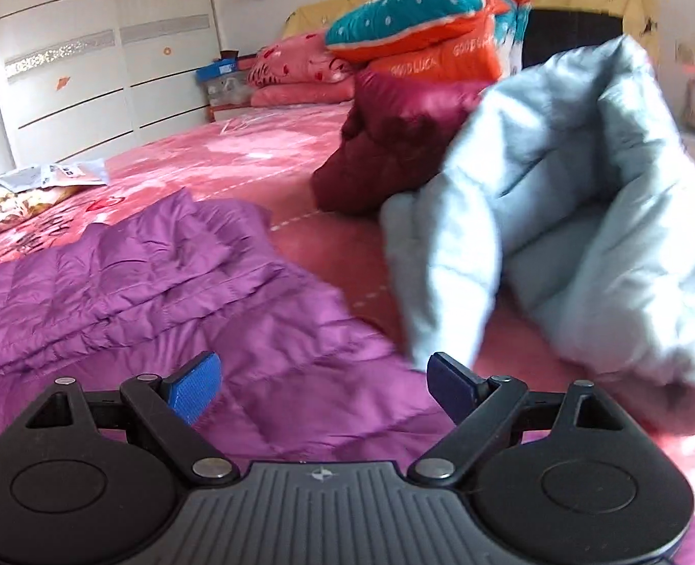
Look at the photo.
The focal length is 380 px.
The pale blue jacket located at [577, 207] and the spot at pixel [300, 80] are one hundred fifty-three centimetres apart.
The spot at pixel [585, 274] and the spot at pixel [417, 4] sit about one hundred eleven centimetres from each other.
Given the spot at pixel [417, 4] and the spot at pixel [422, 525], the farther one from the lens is the spot at pixel [417, 4].
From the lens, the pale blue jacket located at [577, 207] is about twenty-four centimetres away.
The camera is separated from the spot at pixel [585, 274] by nineteen centimetres.
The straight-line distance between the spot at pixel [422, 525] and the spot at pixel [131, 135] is two hundred sixty-seven centimetres.
